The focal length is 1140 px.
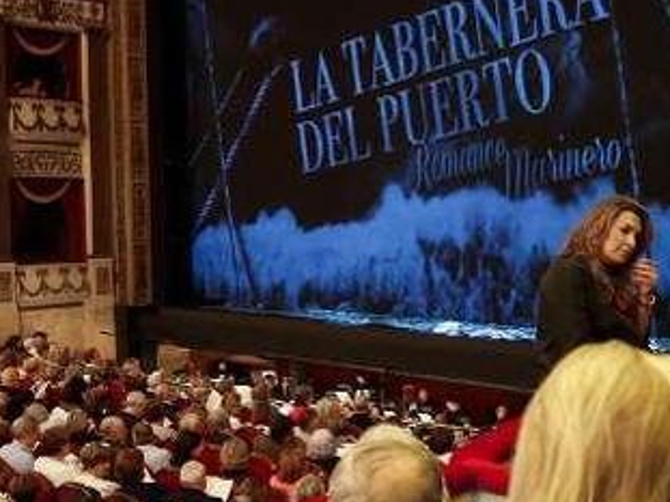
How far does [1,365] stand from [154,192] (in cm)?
642

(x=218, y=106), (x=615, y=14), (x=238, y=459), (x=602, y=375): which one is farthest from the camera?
(x=218, y=106)

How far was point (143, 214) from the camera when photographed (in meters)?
16.0

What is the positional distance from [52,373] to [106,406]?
2.01 meters

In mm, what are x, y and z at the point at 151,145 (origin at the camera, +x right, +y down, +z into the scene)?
(-2604, -1488, 16188)

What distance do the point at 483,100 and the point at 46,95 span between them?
649 cm

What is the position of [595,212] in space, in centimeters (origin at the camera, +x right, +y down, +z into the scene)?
(67, -10, 293)

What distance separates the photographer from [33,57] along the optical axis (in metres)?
16.0

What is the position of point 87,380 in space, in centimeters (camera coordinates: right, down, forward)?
(-177, 93, 806)

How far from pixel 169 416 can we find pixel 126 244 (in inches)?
361

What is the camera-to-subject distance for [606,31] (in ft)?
35.2

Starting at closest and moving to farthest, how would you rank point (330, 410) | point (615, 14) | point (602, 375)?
point (602, 375)
point (330, 410)
point (615, 14)

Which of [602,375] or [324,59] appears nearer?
[602,375]

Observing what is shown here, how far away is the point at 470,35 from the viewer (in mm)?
12083

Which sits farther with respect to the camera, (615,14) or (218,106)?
(218,106)

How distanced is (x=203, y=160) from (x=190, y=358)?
3.69m

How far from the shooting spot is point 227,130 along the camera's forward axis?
15574mm

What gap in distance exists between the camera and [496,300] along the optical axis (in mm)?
11804

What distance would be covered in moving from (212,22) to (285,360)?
5588mm

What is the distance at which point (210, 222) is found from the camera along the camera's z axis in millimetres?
15988

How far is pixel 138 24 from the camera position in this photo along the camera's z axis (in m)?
16.0

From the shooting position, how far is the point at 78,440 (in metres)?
5.78

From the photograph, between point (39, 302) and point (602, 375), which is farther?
point (39, 302)
